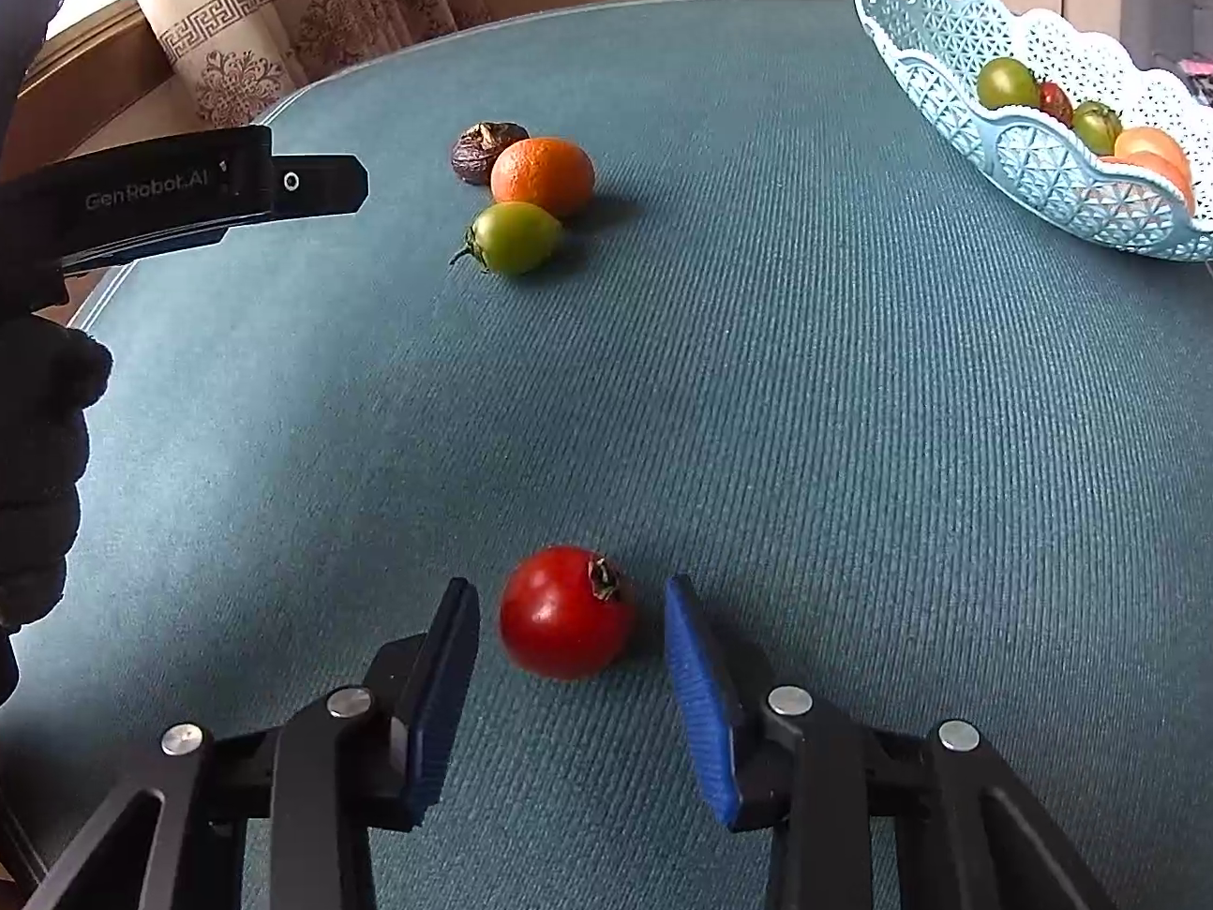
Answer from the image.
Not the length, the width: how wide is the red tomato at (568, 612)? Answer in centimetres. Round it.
3
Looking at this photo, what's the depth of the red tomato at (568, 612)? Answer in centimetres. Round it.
11
